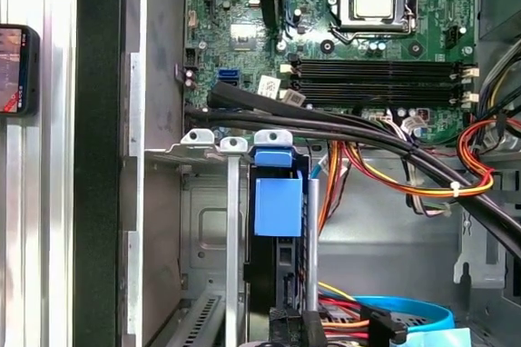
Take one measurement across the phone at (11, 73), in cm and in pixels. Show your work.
Physical span ≈ 7.8 cm
Edges: (11, 24), (11, 115)
Span in the image = 115 - 24 = 91 px
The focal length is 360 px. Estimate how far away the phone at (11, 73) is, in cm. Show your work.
Depth = focal length × physical span / span in the image = 360 × 7.8 / 91 = 30.9 cm
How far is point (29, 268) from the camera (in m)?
0.321
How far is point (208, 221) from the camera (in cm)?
31.6
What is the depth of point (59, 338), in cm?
32.1
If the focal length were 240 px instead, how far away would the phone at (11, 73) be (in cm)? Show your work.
Depth = focal length × physical span / span in the image = 240 × 7.8 / 91 = 20.6 cm
